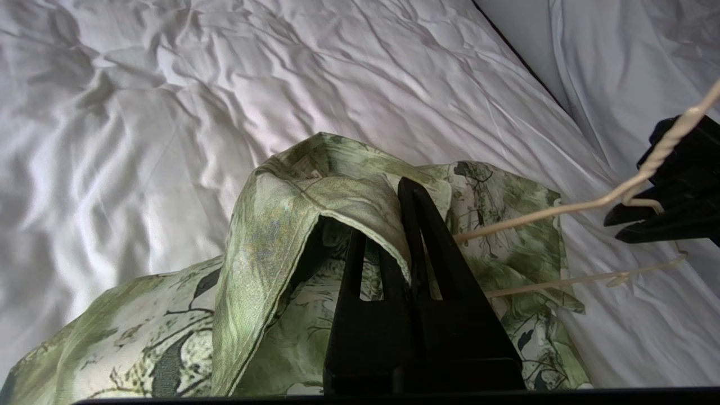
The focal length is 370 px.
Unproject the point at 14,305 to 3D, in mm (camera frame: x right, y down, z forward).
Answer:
(-233, 68, 244)

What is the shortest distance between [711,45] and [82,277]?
52.10 inches

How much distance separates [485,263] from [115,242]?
1.109 feet

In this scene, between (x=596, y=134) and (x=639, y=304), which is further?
(x=596, y=134)

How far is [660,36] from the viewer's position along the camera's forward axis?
0.867 metres

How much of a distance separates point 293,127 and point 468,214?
21.2 centimetres

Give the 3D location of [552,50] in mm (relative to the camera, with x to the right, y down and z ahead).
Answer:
(582, -468, 1090)

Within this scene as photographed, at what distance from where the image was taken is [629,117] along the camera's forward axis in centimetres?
93.2

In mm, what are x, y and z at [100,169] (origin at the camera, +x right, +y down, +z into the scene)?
(-224, -31, 311)

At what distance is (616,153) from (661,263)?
0.586 meters

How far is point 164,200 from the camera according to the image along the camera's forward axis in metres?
0.314

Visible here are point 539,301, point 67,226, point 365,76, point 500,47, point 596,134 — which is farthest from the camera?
point 596,134

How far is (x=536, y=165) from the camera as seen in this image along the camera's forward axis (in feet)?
1.665

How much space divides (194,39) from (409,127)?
280mm

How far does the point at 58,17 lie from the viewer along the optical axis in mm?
389

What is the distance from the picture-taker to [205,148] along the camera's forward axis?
13.95 inches

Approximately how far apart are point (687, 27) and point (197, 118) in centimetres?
118.5

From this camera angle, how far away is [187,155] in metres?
0.344

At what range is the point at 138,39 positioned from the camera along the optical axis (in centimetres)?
41.0

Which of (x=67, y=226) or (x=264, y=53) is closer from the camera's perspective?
(x=67, y=226)

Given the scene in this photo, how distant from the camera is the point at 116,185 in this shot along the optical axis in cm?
30.8

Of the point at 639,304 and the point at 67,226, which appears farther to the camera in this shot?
the point at 639,304

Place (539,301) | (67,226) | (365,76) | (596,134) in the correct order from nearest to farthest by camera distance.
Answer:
(67,226) < (539,301) < (365,76) < (596,134)
